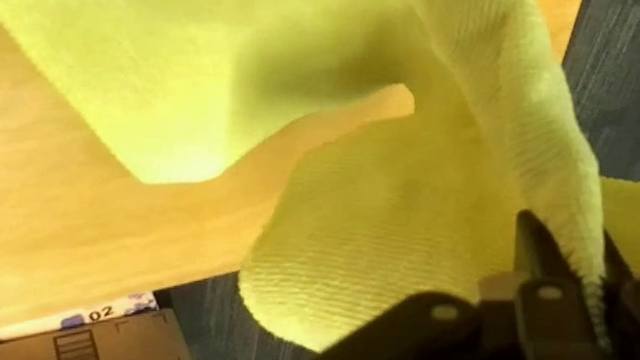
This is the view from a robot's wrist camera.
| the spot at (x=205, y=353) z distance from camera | 178.4 cm. |
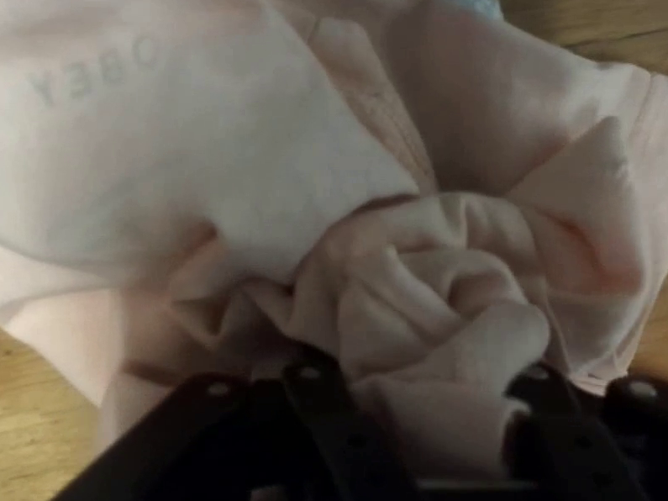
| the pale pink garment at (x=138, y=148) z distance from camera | 12.8 cm. |
